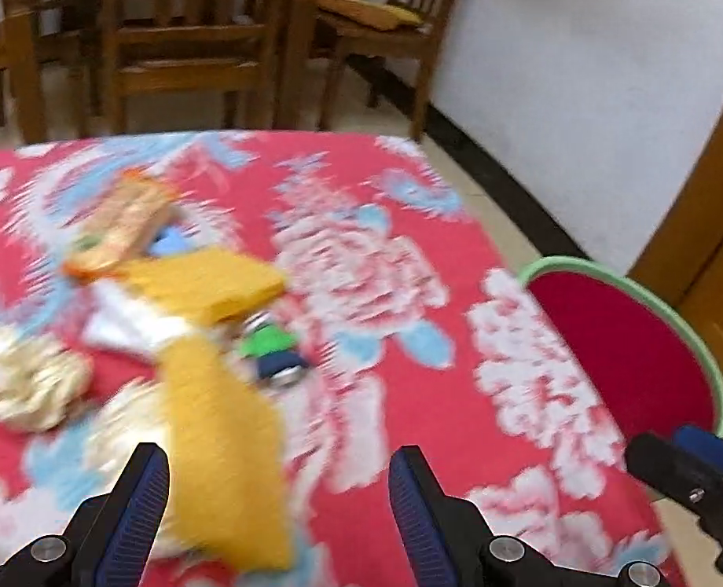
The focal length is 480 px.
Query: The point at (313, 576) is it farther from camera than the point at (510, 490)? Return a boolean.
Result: false
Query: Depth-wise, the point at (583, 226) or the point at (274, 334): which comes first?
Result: point at (274, 334)
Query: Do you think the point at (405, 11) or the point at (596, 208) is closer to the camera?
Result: point at (596, 208)
